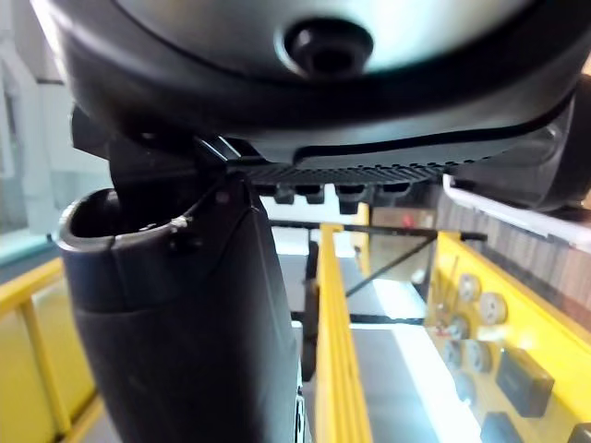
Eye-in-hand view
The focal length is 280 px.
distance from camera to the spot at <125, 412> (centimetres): 5.5
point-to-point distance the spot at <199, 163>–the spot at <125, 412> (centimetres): 5.3
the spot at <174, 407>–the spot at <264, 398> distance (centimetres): 2.0
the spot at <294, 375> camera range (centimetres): 8.2
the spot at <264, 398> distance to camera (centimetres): 6.6
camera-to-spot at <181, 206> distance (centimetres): 6.4
